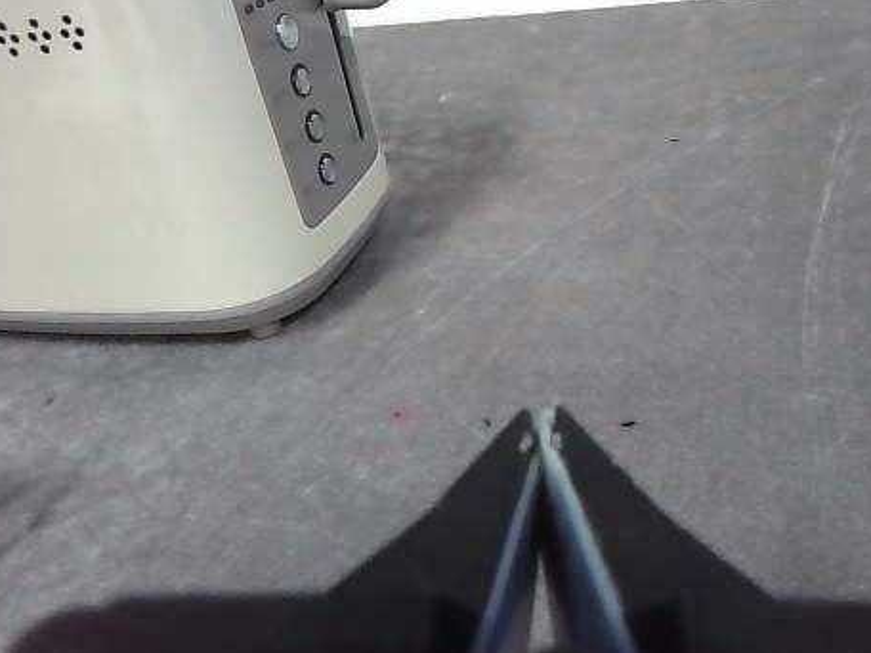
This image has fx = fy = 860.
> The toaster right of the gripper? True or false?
False
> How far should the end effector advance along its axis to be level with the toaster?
The toaster lies ahead of the gripper tips, along the gripper axis, by 215 millimetres.
